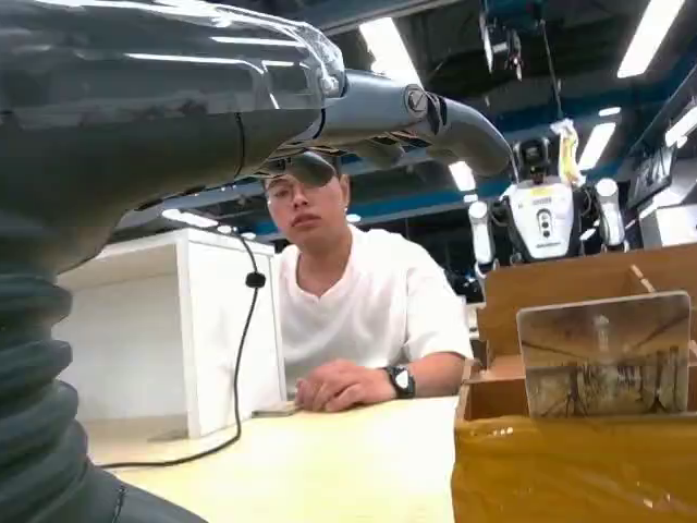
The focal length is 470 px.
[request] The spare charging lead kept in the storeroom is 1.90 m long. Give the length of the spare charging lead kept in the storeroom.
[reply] 1.90 m
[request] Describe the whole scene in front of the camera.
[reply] A person wearing a wristwatch sits at a light wooden table in an indoor space with bright ceiling lights, with a dark robotic hand reaching across the upper left of the view. A white open box-like unit stands on the left with a black cable beside it, and a brown box with a rectangular picture-like panel is on the right. A humanoid robot stands in the background.
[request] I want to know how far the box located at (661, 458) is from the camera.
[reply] 13.5 cm
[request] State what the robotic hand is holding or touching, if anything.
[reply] Nothing that can be seen
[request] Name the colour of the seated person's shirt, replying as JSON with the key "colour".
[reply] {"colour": "white"}
